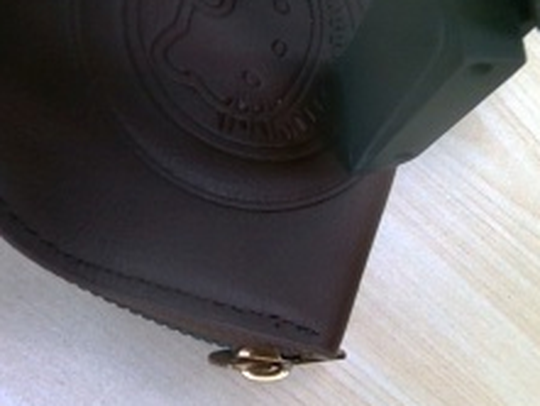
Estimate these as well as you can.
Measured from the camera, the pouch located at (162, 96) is 0.082 metres away.
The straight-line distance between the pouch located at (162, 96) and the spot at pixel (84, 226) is 0.024 metres.
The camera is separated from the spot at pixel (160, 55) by 0.083 metres.
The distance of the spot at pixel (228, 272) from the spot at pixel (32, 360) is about 0.042 metres.
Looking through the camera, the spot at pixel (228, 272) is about 0.083 metres away.
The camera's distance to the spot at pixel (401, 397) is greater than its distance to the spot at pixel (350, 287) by 0.033 metres.
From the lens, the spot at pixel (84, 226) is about 0.074 metres away.
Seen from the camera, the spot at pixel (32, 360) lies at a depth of 0.093 metres.
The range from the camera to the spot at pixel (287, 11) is 0.096 metres.
